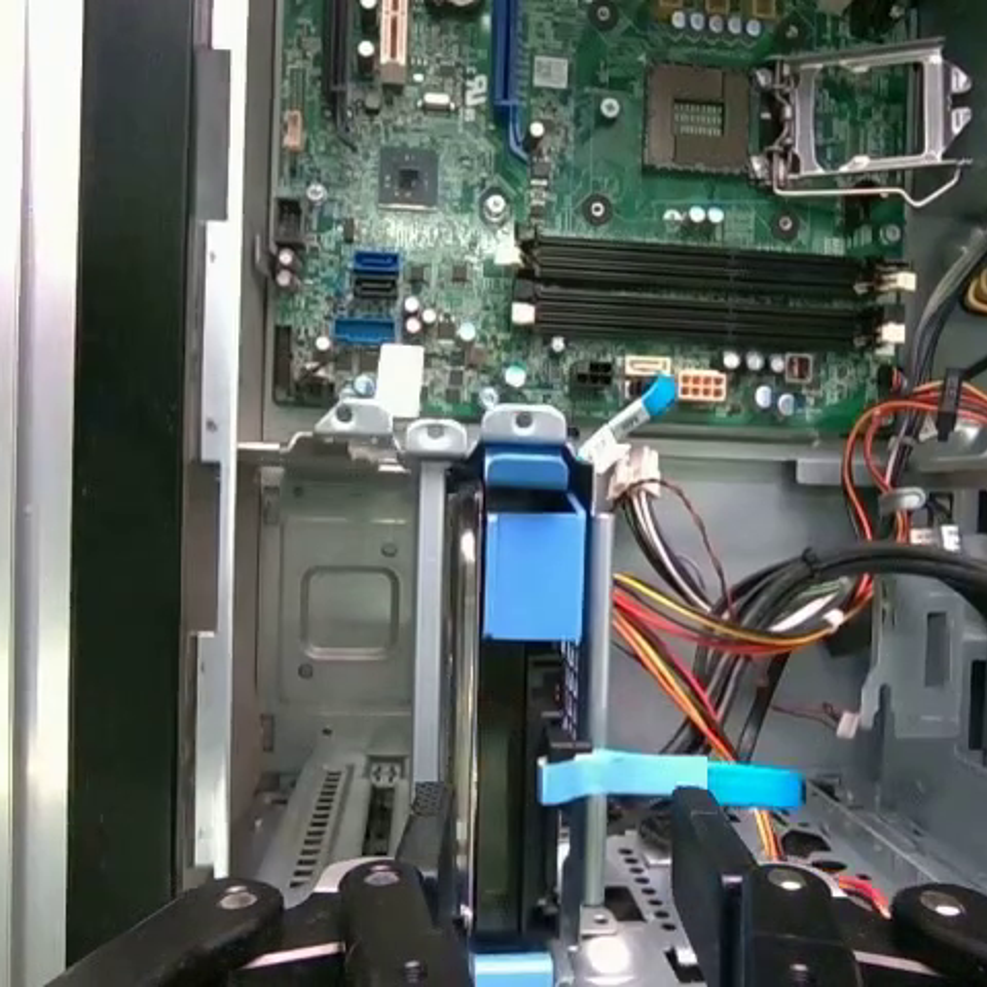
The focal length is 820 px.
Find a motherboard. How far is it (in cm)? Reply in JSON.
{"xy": [521, 196], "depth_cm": 30.9}
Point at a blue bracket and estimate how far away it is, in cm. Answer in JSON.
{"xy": [603, 772], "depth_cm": 16.4}
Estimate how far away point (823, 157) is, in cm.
32.1
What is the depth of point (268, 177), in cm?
29.4
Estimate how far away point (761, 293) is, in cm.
31.6
